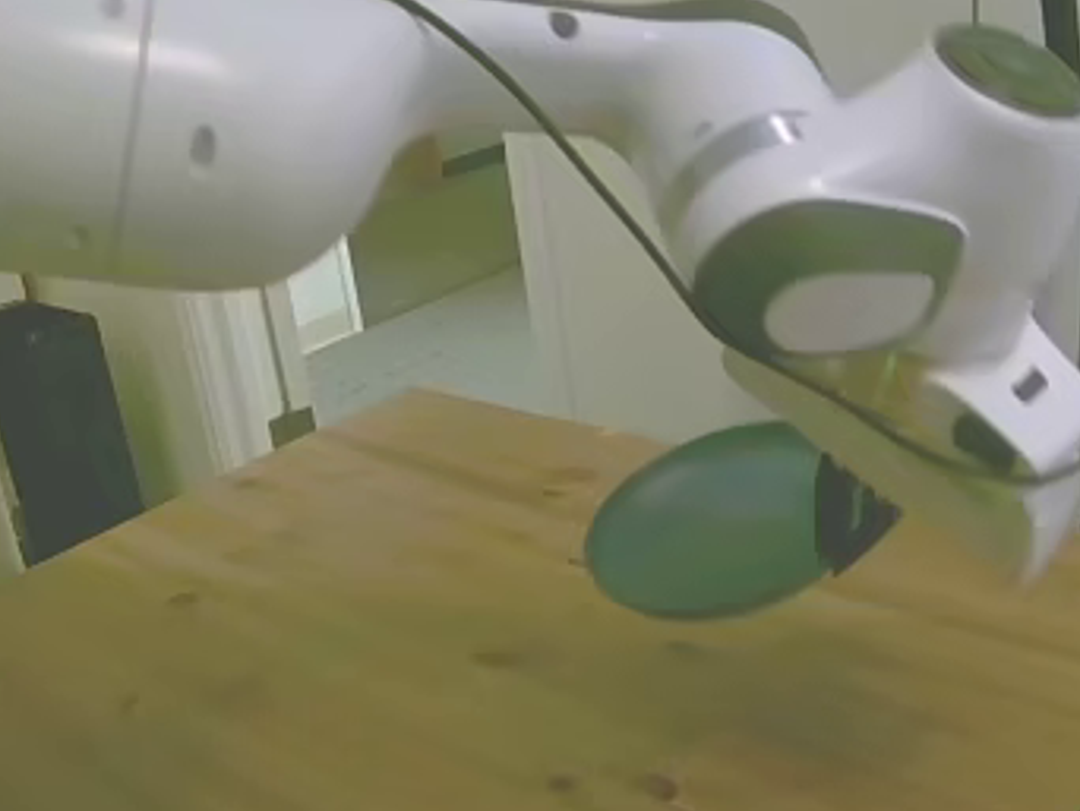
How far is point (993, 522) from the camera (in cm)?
59.3
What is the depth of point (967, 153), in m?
0.479
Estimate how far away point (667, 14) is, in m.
0.564
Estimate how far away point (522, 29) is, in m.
0.520
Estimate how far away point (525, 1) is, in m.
0.532
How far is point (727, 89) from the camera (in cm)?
52.6
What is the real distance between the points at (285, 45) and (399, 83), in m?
0.048
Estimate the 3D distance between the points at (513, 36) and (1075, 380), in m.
0.302
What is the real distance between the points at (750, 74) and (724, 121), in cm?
2.9
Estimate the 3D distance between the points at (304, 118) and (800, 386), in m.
0.347
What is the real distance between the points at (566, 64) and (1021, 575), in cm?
32.2
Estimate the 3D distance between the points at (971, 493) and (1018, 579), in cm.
4.5
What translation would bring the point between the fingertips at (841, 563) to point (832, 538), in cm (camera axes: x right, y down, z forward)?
-1.0, -2.0, -2.2
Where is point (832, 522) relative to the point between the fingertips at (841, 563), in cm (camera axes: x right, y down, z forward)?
-1.1, -3.0, -2.8
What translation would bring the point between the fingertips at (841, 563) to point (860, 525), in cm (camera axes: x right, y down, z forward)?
0.1, -3.2, -4.5
